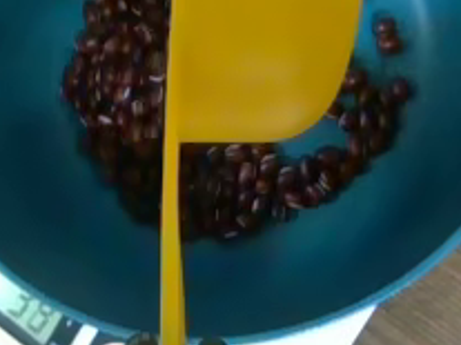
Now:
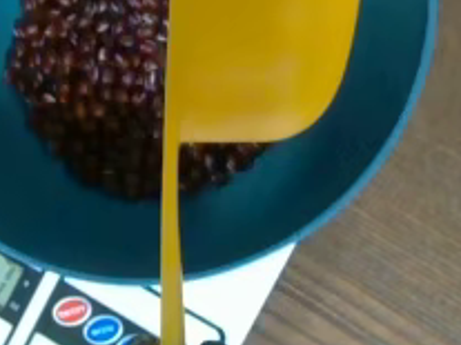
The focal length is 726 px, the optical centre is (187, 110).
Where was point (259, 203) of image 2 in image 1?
[331, 256]
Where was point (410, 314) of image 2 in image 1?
out of view
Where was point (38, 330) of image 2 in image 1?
out of view
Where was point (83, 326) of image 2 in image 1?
out of view
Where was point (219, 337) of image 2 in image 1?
out of view
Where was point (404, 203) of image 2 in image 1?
out of view
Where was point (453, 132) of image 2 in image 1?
out of view
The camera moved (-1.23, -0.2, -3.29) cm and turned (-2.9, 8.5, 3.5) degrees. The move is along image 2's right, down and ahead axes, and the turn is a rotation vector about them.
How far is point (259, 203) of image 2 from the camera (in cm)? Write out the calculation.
Match in image 1: (331, 256)
Lens distortion: small
Without the rotation = (331, 256) rotated by (2.9, -8.5, -3.5) degrees = (228, 210)
Parallax in x = 228 − 259 = -31 px
Pixels from centre = 228 − 187 = 41 px
Depth = (focal length × move right − pixels from centre × move ahead) ÷ parallax = (726 × (-1.23) − 41 × (-3.29)) ÷ (-31) = (-892.98 − (-134.89)) ÷ (-31) = -758.09 ÷ (-31) = 24.5 cm
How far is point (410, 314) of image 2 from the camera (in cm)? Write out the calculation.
Match in image 1: out of view, so can't triangulate
Depth by eye ≈ 29.1 cm
